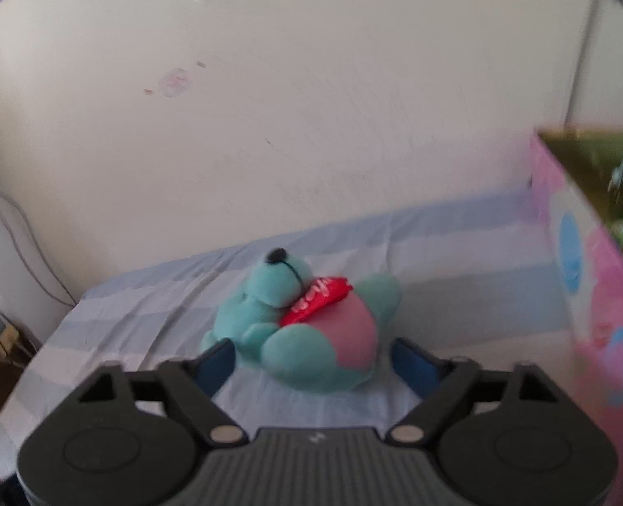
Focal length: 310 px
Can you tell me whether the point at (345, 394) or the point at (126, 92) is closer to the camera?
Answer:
point at (345, 394)
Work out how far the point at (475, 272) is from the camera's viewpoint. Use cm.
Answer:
19.0
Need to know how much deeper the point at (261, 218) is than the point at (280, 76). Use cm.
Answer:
10.6
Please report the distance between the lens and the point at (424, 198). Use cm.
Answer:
30.9
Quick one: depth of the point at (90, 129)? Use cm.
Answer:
34.5
